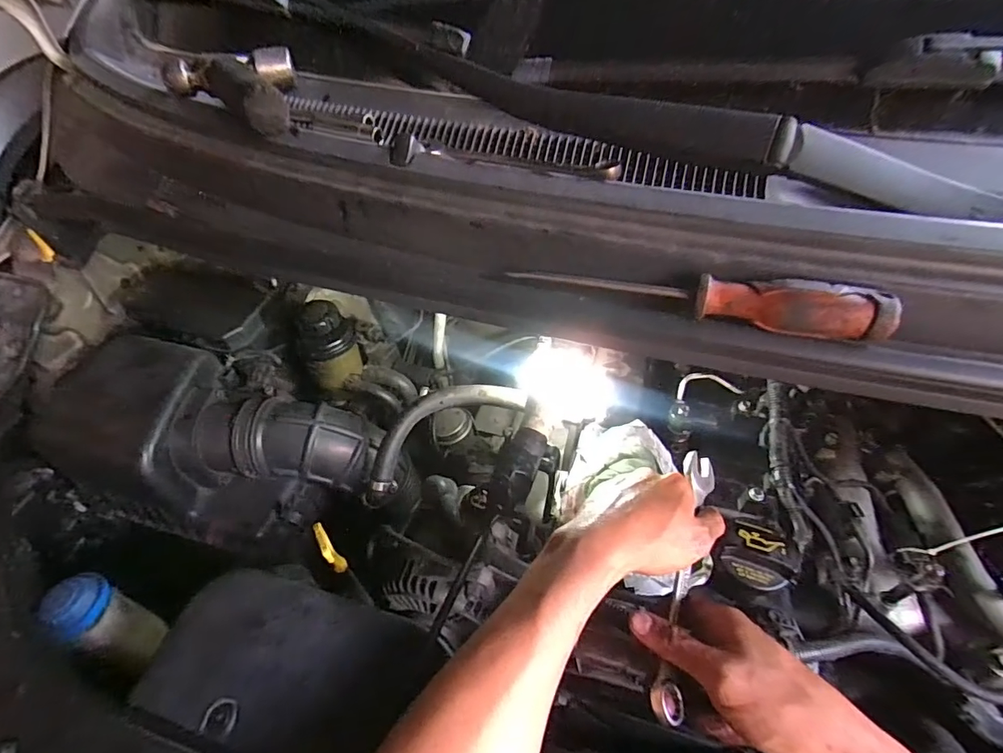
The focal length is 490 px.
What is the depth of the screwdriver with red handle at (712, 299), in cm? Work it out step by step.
Edge pixels: (506, 275), (900, 319)
True size ≈ 24.2 cm
Apparent size = √((900 − 506)² + (319 − 275)²) = 396 px
Depth = focal length × true size ÷ apparent size = 490 × 24.2 ÷ 396 = 29.9 cm
